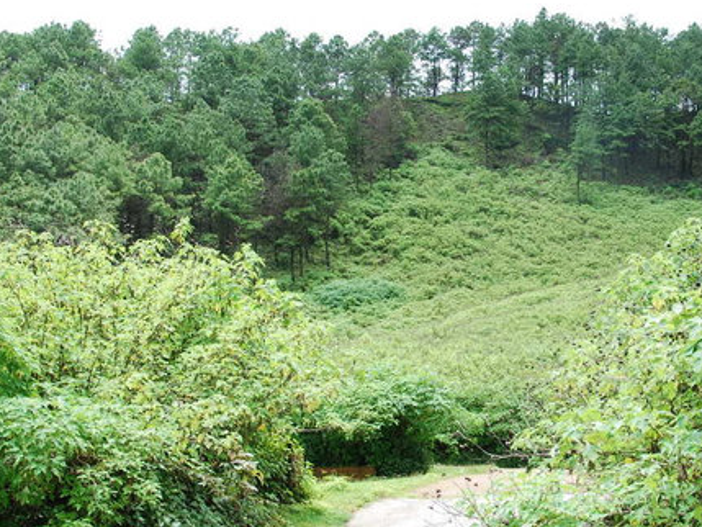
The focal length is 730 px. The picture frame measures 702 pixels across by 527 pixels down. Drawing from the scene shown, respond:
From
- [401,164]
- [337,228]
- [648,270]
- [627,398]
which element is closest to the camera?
[627,398]

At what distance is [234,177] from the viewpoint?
139 ft

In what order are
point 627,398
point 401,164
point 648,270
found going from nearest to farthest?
point 627,398
point 648,270
point 401,164

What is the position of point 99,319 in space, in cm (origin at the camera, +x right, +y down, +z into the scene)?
(-319, 73, 977)

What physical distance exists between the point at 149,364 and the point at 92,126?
39.2 meters

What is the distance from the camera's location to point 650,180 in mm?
55695

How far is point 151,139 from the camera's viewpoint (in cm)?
4462

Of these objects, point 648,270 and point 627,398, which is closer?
point 627,398

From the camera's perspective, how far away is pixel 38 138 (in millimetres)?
36252

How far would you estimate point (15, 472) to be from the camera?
6735 mm

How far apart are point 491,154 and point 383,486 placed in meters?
48.0

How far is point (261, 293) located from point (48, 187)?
25503mm

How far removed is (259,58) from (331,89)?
781 cm

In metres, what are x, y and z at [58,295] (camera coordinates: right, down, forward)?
(-3.55, 0.40, 9.44)

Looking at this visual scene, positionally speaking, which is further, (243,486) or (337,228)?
(337,228)

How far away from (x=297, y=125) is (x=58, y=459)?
1794 inches

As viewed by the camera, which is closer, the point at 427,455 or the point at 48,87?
the point at 427,455

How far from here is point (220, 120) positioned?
4950 centimetres

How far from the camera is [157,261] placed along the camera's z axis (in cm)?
1187

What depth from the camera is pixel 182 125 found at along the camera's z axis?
46.9 m

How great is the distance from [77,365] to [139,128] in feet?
127

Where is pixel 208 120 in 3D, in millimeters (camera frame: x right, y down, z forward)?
(-9037, -9199, 49040)

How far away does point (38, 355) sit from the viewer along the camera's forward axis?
832 centimetres
